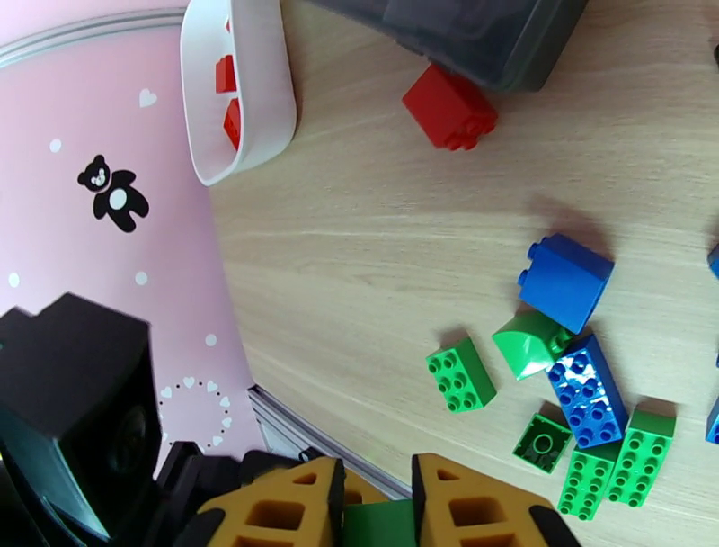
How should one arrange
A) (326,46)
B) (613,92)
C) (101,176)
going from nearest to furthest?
1. (613,92)
2. (326,46)
3. (101,176)

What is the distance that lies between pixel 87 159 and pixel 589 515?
75.4 cm

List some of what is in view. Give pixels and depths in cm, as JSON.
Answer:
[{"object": "blue block", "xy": [567, 281], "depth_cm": 16.3}, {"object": "green brick", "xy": [378, 527], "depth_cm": 7.4}]

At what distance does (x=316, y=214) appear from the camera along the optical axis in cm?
35.0

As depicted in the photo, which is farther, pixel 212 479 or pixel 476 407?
pixel 476 407

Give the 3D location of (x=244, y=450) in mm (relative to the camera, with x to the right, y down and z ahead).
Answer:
(-271, 354, 715)

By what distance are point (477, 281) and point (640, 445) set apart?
0.497ft

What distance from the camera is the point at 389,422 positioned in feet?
1.197

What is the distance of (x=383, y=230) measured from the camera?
0.292m

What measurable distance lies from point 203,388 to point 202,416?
2.38 inches

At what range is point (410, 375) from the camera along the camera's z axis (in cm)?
31.9

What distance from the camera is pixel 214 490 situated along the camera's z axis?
10.8 cm

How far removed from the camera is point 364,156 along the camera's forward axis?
282 mm

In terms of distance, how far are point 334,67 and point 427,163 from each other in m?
0.123

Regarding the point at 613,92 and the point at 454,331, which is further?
the point at 454,331

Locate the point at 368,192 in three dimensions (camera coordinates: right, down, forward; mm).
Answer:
(-2, -71, 291)

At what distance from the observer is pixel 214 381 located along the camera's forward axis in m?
0.660

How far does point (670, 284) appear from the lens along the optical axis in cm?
14.5
